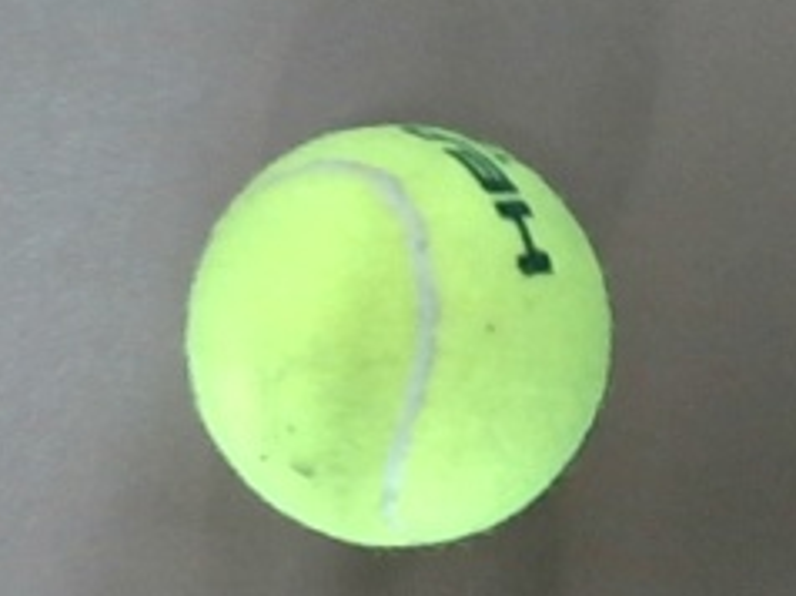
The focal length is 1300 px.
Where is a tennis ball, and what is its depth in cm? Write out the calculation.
Position in the image: (403, 319)
Opposite edges: (188, 334), (610, 334)
Apparent span = 610 - 188 = 422 px
Physical span ~ 6.3 cm
Distance = focal length * physical span / apparent span = 1300 * 6.3 / 422 = 19.4 cm
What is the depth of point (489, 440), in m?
0.185
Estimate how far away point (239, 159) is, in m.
0.236
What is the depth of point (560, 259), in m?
0.189
